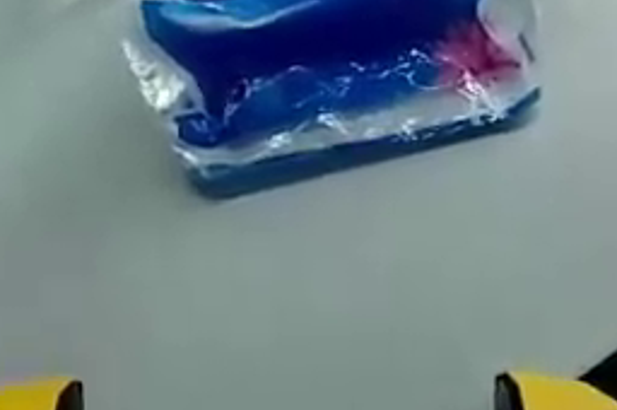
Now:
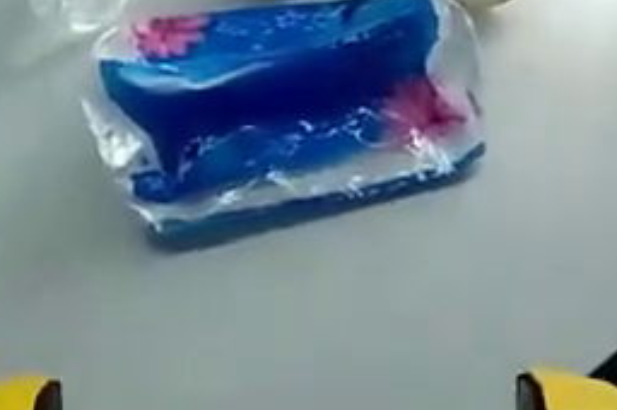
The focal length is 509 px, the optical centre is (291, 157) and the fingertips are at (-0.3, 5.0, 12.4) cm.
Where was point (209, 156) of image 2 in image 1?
[256, 97]
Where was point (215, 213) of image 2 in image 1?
[263, 157]
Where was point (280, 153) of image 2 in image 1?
[331, 95]
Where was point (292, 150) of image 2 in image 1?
[343, 92]
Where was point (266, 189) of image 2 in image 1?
[317, 132]
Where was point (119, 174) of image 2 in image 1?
[162, 117]
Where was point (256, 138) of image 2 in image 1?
[305, 80]
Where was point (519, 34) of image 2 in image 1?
out of view
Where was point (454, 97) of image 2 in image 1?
[507, 42]
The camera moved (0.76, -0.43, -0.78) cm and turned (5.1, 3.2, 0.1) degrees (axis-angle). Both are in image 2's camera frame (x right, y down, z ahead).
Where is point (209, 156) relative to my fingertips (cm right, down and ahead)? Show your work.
In image 1: (256, 97)
Lens distortion: small
Without the rotation = (256, 97) rotated by (-5.1, -3.2, -0.1) degrees = (228, 142)
Parallax in x = 228 - 209 = 19 px
Pixels from centre = 228 - 291 = -63 px
Depth = (focal length * move right - pixels from centre * move ahead) / parallax = (509 * 0.76 - (-63) * (-0.78)) / 19 = (386.84 - 49.14) / 19 = 337.7 / 19 = 17.8 cm
Right of the camera = (x - centre x) * depth / focal length = (209 - 291) * 17.8 / 509 = -2.9 cm
Down from the camera = (y - centre y) * depth / focal length = (156 - 157) * 17.8 / 509 = 0.0 cm
Offset = (right, down, depth) - fingertips = (-2.9, 0.0, 17.8) - (-0.3, 5.0, 12.4) = (-2.6, -5.0, 5.4) cm
Would the fingertips close on that exact spot? no
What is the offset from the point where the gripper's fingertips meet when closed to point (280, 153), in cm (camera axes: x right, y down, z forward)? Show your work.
In image 1: (331, 95)
Lens distortion: small
Without the rotation = (331, 95) rotated by (-5.1, -3.2, -0.1) degrees = (302, 141)
Parallax in x = 302 - 280 = 22 px
Pixels from centre = 302 - 291 = 11 px
Depth = (focal length * move right - pixels from centre * move ahead) / parallax = (509 * 0.76 - 11 * (-0.78)) / 22 = (386.84 - (-8.58)) / 22 = 395.42 / 22 = 18.0 cm
Right of the camera = (x - centre x) * depth / focal length = (280 - 291) * 18.0 / 509 = -0.4 cm
Down from the camera = (y - centre y) * depth / focal length = (153 - 157) * 18.0 / 509 = -0.1 cm
Offset = (right, down, depth) - fingertips = (-0.4, -0.1, 18.0) - (-0.3, 5.0, 12.4) = (-0.1, -5.1, 5.6) cm
Would the fingertips close on that exact spot? no
